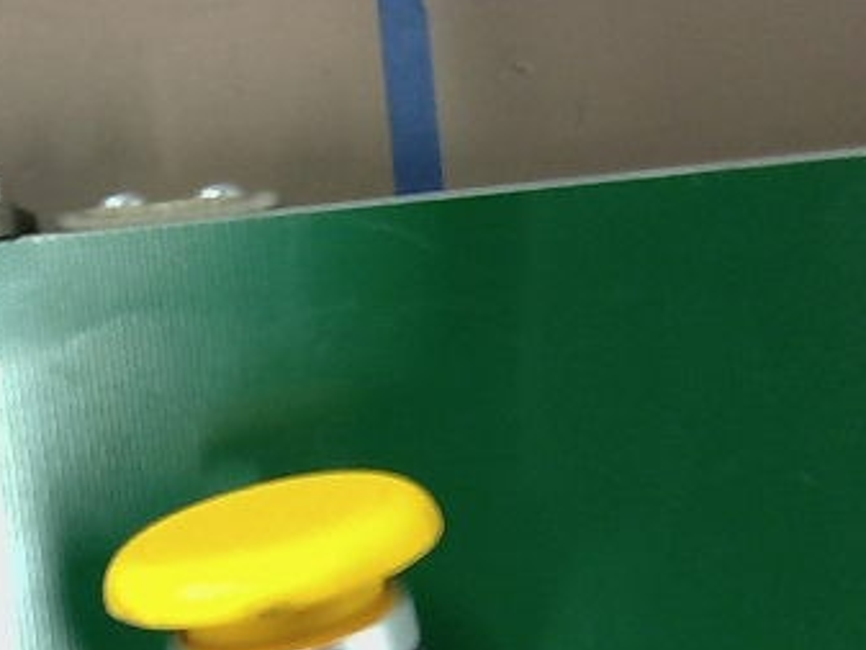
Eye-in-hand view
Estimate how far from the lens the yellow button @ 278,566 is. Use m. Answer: 0.140 m.
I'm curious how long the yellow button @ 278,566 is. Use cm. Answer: 4.2 cm.
